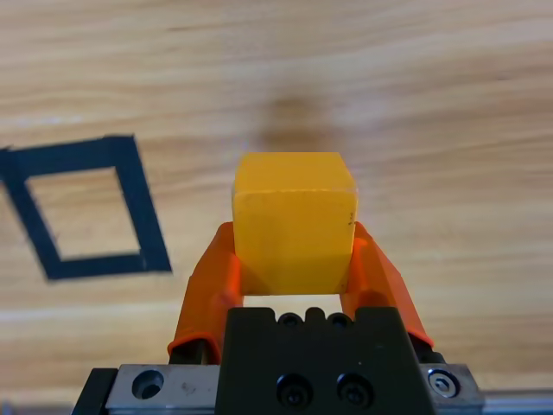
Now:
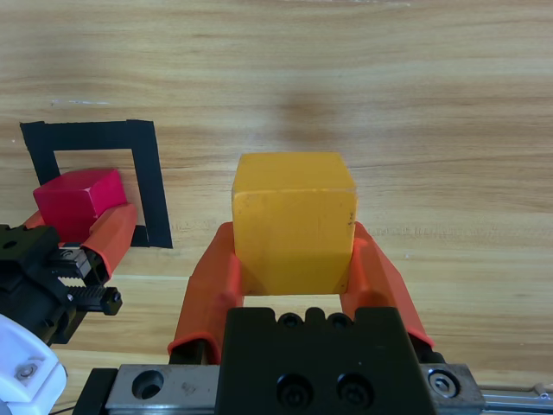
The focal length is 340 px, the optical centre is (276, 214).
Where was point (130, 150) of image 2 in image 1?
[113, 169]
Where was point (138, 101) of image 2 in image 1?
[115, 113]
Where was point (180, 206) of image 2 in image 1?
[176, 226]
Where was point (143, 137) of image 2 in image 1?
[125, 154]
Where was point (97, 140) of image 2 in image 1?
[74, 162]
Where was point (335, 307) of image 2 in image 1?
hidden
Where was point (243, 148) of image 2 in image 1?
[240, 155]
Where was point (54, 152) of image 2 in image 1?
[29, 179]
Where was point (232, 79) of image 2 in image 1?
[219, 77]
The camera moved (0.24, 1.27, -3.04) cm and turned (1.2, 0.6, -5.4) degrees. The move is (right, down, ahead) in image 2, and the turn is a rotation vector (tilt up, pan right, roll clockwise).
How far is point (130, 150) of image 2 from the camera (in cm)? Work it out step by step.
Same point in image 1: (113, 169)
Lens distortion: small
With the camera's turn undone = (113, 169) rotated by (-1.2, -0.6, 5.4) degrees = (114, 161)
Disparity in x = 114 - 130 = -16 px
Pixels from centre = 114 - 276 = -162 px
Depth = (focal length * move right - pixels from centre * move ahead) / disparity = (340 * 0.24 - (-162) * (-3.04)) / (-16) = (81.6 - 492.48) / (-16) = -410.88 / (-16) = 25.7 cm
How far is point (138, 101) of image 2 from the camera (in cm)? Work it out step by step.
Same point in image 1: (115, 113)
Lens distortion: small
With the camera's turn undone = (115, 113) rotated by (-1.2, -0.6, 5.4) degrees = (122, 105)
Disparity in x = 122 - 138 = -16 px
Pixels from centre = 122 - 276 = -154 px
Depth = (focal length * move right - pixels from centre * move ahead) / disparity = (340 * 0.24 - (-154) * (-3.04)) / (-16) = (81.6 - 468.16) / (-16) = -386.56 / (-16) = 24.2 cm
